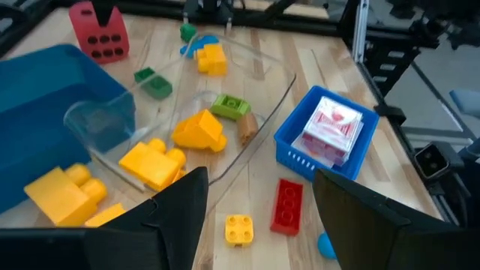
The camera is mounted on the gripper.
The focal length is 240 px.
Right now, the small blue tray at (298, 162) is 236 millimetres from the gripper tips.
Along the gripper's pointing direction, the green brick at (230, 107) lies ahead of the fingertips by 290 millimetres.
